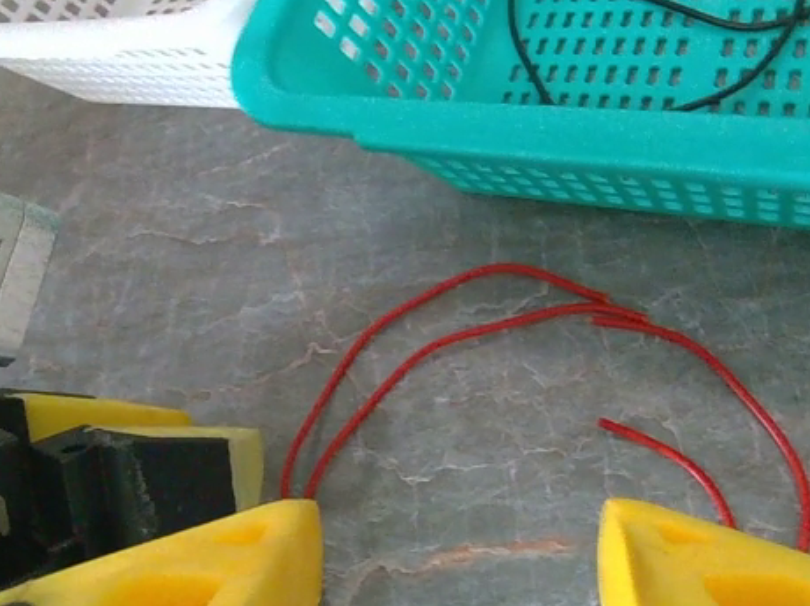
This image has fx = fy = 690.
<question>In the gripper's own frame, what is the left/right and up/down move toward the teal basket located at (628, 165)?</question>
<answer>3.9cm right; 2.5cm up</answer>
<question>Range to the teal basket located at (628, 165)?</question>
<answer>15.9cm</answer>
